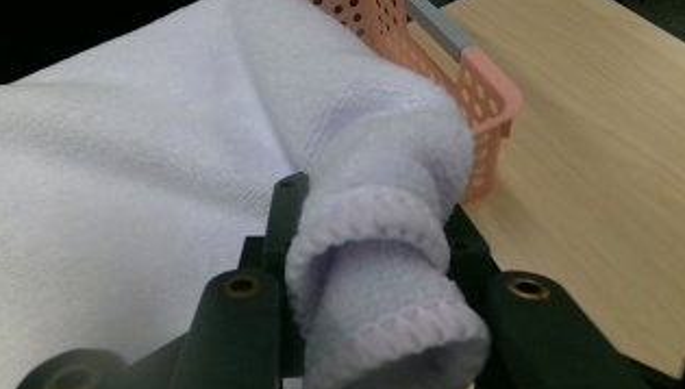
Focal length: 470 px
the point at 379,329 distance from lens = 63 mm
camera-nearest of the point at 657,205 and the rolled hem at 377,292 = the rolled hem at 377,292
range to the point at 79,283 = 132 mm
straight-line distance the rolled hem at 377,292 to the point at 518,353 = 20 mm
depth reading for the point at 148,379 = 61 mm
